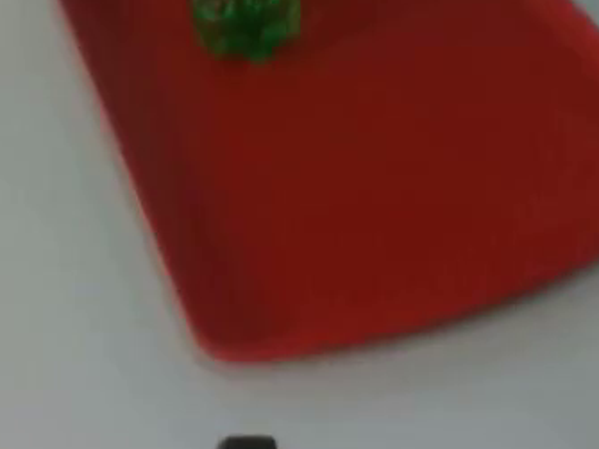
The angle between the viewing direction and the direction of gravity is 41 deg.
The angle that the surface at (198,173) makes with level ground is 1 deg.
